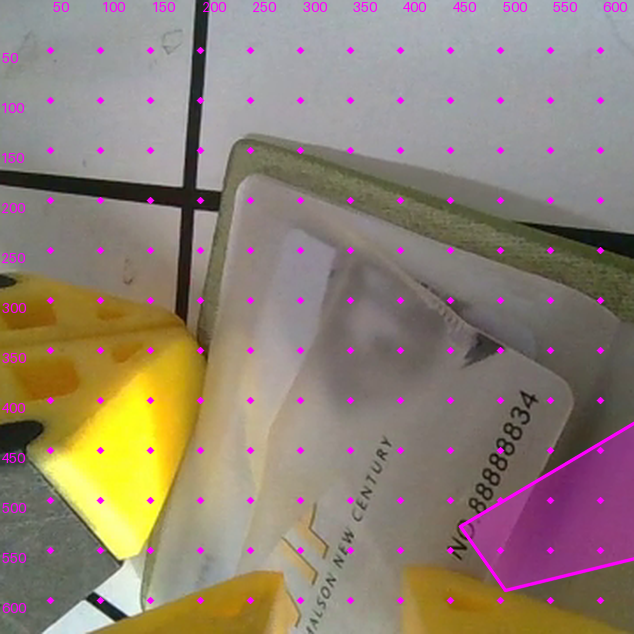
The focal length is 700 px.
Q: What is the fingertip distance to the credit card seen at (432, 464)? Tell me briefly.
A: I'd put it at 2.3 cm.
